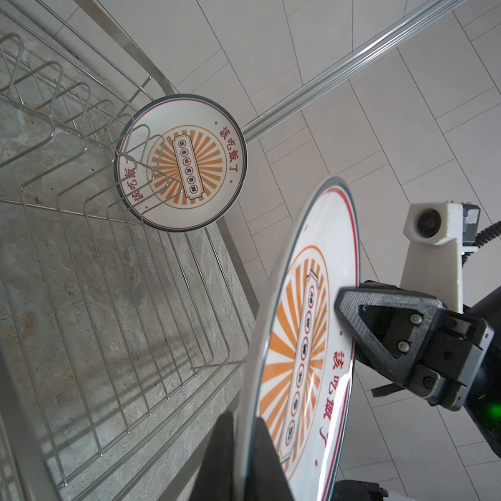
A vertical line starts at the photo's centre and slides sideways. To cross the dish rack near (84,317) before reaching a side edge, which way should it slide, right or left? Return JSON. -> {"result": "left"}
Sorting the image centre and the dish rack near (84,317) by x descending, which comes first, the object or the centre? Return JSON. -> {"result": "the centre"}
